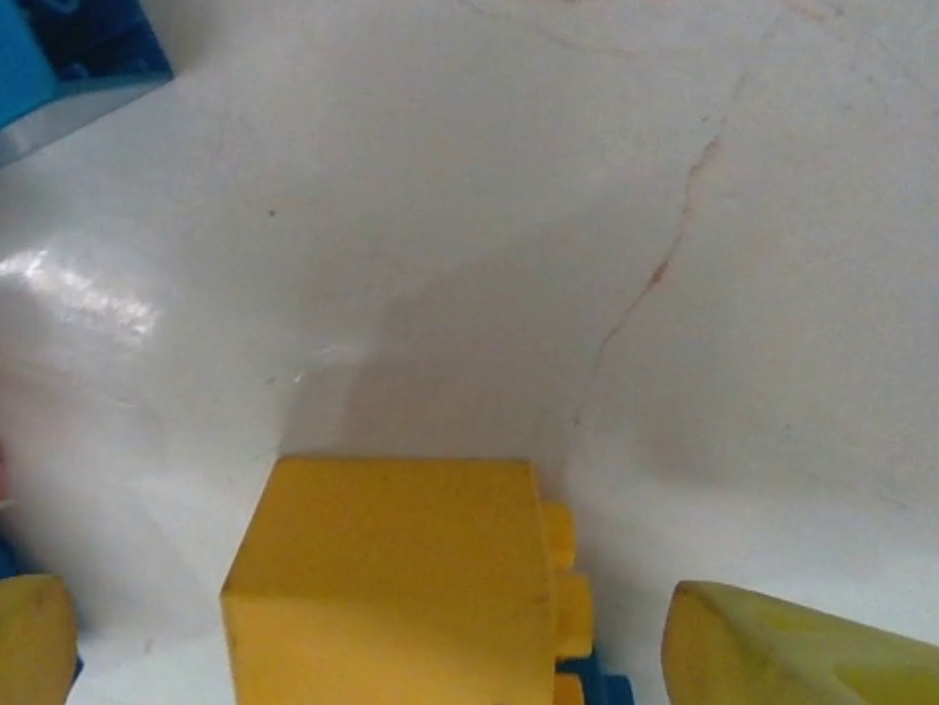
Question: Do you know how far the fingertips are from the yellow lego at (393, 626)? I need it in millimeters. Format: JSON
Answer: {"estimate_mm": 7}

